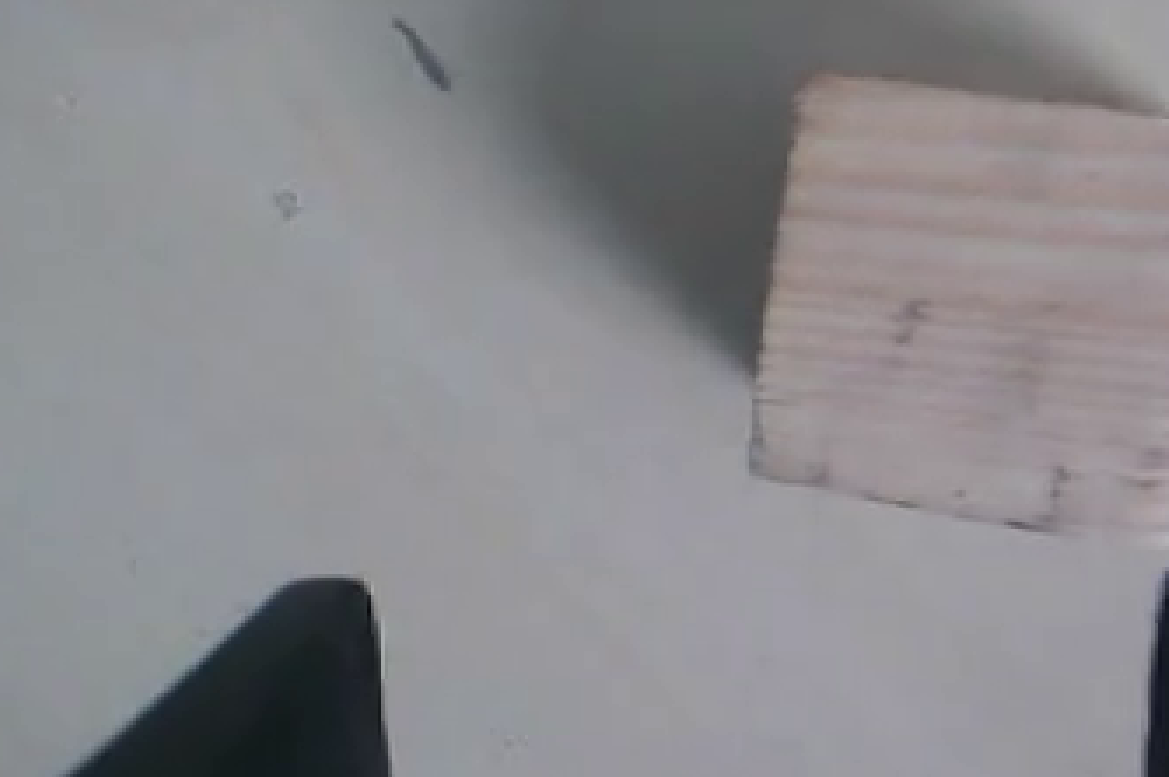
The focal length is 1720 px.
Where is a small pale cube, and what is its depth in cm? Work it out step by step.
Location: (981, 341)
Edge pixels: (961, 513), (1012, 103)
Size in the image = sqrt((1012 - 961)**2 + (513 - 103)**2) = 413 px
True size ~ 4.8 cm
Distance from the camera = focal length * true size / size in the image = 1720 * 4.8 / 413 = 20.0 cm
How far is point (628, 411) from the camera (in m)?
0.262
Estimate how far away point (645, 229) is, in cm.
26.2
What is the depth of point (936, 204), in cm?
20.3
